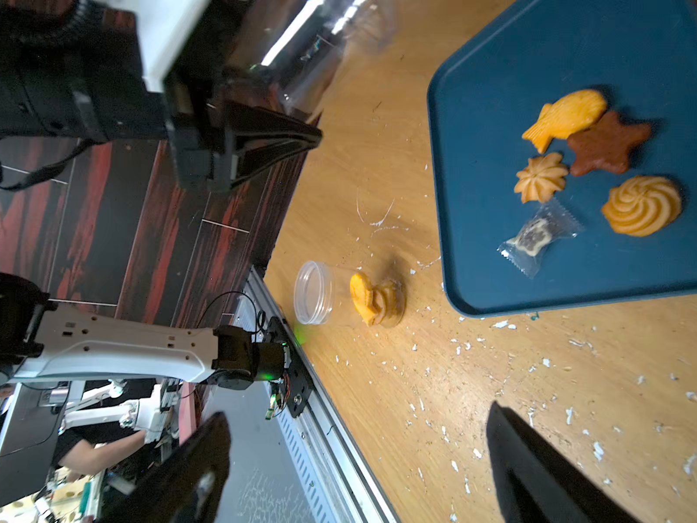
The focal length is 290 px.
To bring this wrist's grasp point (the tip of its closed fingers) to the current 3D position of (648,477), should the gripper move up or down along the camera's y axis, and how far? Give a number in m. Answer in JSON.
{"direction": "down", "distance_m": 0.081}

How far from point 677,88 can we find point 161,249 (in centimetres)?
81.2

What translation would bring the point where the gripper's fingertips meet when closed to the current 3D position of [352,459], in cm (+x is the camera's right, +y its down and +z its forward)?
(0.3, 19.3, 29.2)

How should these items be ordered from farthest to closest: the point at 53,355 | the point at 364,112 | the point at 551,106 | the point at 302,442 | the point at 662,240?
the point at 364,112 > the point at 302,442 > the point at 53,355 > the point at 551,106 > the point at 662,240

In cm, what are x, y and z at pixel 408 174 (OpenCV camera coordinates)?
(8.4, -11.2, 40.3)

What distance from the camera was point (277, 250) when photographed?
0.689 meters

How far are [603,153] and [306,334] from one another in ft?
1.519

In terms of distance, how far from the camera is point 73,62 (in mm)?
148

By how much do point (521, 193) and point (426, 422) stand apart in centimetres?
24.2

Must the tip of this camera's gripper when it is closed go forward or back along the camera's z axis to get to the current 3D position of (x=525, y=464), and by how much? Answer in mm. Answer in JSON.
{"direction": "back", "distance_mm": 20}

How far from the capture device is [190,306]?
0.755m

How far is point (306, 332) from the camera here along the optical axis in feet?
1.750

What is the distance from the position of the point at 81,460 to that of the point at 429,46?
1854 mm

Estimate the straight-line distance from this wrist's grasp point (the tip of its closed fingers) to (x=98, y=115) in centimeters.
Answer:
20.3

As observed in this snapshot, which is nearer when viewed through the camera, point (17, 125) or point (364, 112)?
point (17, 125)

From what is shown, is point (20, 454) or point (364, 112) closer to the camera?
point (364, 112)

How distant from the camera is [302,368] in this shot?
1.671 ft

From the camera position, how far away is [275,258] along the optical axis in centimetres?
69.2

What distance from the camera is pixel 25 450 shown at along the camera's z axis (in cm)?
76.3

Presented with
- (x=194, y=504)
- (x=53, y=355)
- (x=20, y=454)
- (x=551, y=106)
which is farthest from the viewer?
(x=20, y=454)

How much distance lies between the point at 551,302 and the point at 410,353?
0.160 m

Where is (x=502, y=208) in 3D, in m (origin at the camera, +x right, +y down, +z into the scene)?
(0.155, -0.050, 0.291)

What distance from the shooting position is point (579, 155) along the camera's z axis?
0.232 metres

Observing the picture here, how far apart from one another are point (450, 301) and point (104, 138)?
0.994ft

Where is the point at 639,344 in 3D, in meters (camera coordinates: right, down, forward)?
(0.204, 0.054, 0.200)

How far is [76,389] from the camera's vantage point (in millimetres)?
828

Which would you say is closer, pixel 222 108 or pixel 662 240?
pixel 222 108
